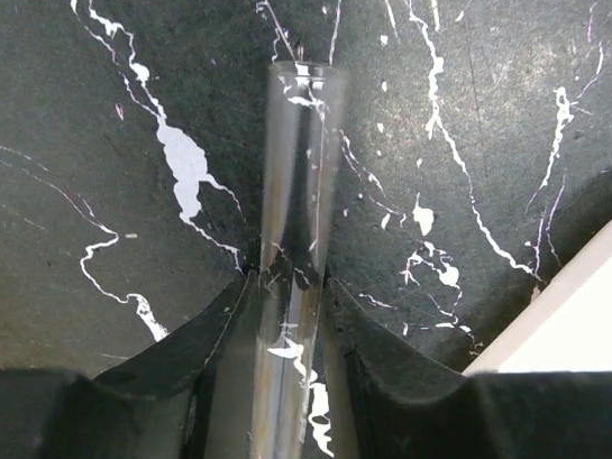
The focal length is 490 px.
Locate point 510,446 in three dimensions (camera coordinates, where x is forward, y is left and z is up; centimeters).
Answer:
(3.1, -1.3, -1.4)

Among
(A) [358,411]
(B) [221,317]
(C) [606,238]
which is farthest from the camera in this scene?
(C) [606,238]

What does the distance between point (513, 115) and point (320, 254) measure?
64 millimetres

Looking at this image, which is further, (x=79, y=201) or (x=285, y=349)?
(x=285, y=349)

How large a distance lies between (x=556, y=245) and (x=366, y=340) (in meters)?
0.084

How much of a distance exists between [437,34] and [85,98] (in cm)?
8.9

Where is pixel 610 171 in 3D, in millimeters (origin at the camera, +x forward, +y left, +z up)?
(134, -84, 16)

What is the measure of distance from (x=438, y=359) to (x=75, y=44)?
14.4 centimetres

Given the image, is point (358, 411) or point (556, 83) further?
point (556, 83)

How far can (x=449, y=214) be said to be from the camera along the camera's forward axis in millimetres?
140

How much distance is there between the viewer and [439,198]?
0.137m

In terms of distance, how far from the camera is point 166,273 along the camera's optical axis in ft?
0.483

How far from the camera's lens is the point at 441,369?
7.9cm

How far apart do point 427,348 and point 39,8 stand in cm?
14.8

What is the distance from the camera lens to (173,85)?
121mm

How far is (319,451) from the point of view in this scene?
18.7 cm

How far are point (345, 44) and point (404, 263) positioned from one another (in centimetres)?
6.6

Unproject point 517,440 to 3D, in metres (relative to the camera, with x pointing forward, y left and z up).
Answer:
(0.031, -0.013, -0.013)

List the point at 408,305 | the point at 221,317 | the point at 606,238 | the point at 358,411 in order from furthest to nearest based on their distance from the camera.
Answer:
the point at 408,305
the point at 606,238
the point at 221,317
the point at 358,411

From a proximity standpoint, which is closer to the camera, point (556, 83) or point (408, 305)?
point (556, 83)

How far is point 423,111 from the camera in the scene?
0.411 ft

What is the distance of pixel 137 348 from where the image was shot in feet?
0.529

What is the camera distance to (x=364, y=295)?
0.153 metres
